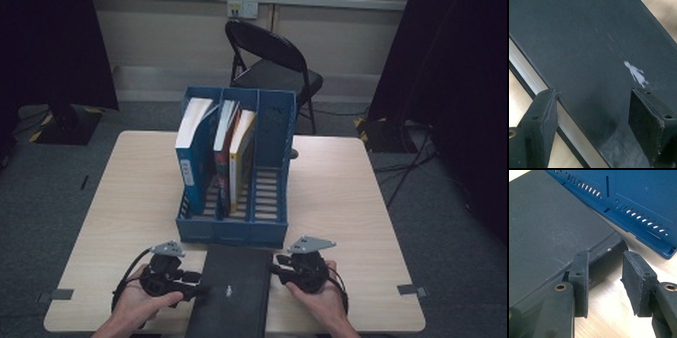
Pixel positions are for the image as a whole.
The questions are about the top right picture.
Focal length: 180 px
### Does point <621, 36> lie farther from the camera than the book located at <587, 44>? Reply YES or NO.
YES

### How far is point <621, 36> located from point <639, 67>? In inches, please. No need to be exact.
1 in

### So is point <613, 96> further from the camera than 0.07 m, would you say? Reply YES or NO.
YES

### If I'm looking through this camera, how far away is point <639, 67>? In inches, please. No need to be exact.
I'd say 5 in.

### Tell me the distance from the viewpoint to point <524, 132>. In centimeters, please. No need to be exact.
6 cm from the camera.

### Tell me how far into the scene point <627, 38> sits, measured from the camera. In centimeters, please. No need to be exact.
Depth: 15 cm.

